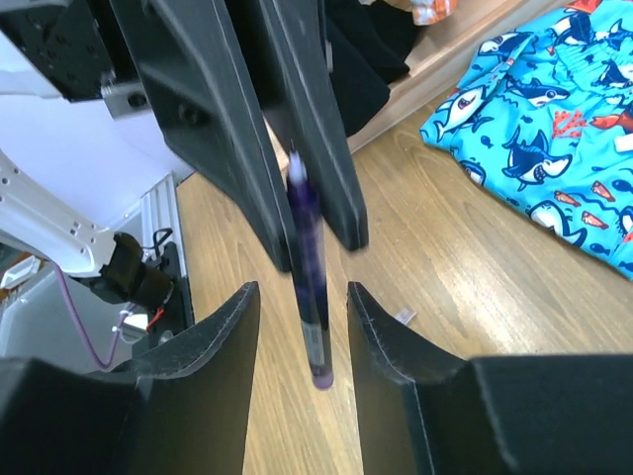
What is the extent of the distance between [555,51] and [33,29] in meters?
0.48

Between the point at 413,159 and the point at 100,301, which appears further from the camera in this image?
the point at 100,301

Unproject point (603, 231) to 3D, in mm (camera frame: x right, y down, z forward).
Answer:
(244, -7, 329)

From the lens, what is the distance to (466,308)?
384mm

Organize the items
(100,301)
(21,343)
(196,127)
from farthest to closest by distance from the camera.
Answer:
1. (21,343)
2. (100,301)
3. (196,127)

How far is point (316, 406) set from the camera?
1.362 ft

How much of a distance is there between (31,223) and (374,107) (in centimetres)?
39.5

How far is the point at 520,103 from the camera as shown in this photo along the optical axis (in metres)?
0.41

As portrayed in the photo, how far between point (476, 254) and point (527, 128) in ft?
0.45

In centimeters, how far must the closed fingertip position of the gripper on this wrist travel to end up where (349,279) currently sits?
32.4

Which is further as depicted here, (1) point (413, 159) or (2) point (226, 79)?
(1) point (413, 159)

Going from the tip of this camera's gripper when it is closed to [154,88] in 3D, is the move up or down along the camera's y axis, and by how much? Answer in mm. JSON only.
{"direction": "up", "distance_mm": 68}

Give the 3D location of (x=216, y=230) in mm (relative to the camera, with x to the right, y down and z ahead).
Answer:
(-172, -16, 648)

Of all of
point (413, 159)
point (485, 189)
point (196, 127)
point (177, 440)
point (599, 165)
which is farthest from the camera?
point (413, 159)

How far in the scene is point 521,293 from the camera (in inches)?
14.33

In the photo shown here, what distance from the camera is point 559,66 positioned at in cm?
42.3

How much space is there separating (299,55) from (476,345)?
0.35 metres

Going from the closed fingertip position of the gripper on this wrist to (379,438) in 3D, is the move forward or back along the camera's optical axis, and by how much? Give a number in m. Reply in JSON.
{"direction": "back", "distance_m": 0.075}

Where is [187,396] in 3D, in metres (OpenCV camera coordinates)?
(-0.023, 0.027, 0.067)

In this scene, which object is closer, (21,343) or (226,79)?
(226,79)

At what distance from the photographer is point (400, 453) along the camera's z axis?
0.06 metres

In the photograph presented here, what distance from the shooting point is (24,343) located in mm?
756

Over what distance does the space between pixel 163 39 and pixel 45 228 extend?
1.363 ft

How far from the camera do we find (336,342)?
1.435 ft

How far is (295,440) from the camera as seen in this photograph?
1.342 feet

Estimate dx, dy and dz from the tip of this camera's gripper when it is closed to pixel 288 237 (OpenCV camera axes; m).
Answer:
(-0.001, -0.020, -0.065)

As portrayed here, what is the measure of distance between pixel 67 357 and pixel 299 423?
1.580ft
